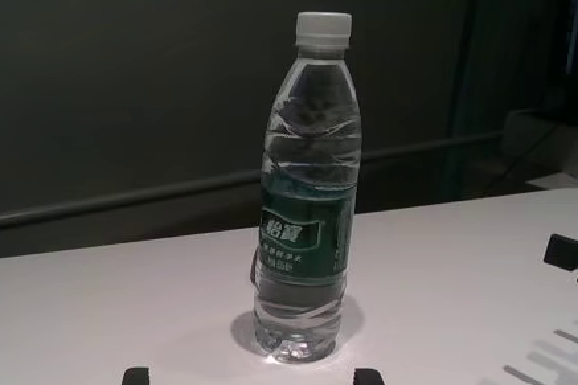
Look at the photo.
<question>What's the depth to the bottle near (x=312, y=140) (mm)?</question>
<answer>Around 307 mm.</answer>
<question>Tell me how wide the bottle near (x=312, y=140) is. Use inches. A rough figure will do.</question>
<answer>It measures about 2 in.</answer>
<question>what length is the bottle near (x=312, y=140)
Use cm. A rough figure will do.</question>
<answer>Roughly 22 cm at its longest.</answer>
